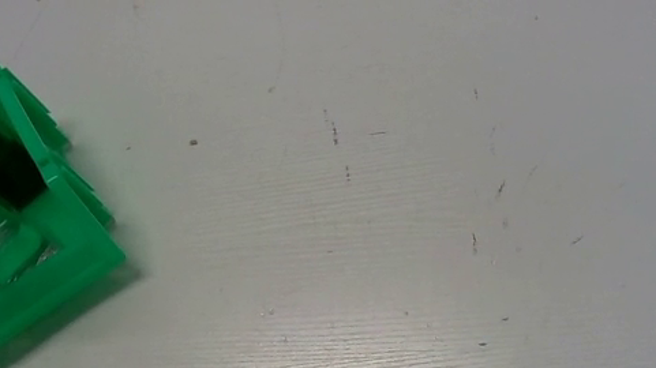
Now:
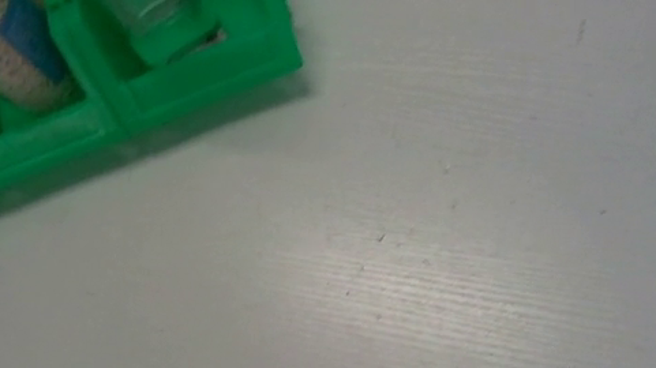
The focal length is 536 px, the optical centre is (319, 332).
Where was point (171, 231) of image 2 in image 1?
out of view
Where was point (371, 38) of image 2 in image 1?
[183, 219]
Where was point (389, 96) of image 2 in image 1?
[209, 262]
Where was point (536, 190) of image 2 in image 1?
[349, 309]
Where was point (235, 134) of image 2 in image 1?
[84, 327]
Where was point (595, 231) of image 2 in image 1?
[405, 330]
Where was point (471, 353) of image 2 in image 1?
out of view
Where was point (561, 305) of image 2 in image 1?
out of view
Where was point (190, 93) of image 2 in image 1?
[31, 306]
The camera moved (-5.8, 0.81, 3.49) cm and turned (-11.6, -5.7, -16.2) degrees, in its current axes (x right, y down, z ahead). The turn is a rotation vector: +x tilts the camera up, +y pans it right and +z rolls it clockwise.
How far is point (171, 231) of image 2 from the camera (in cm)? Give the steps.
Match in image 1: out of view, so can't triangulate
Depth by eye: about 35.5 cm
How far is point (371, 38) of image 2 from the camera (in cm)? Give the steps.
Match in image 1: (183, 219)
Lens distortion: small
With the camera's turn undone = (183, 219) rotated by (11.6, 5.7, 16.2) degrees = (285, 75)
Parallax in x = 285 - 371 = -86 px
Pixels from centre = 285 - 319 = -34 px
Depth = (focal length * move right - pixels from centre * move ahead) / parallax = (536 * (-5.8) - (-34) * 3.49) / (-86) = (-3108.8 - (-118.66)) / (-86) = -2990.14 / (-86) = 34.8 cm
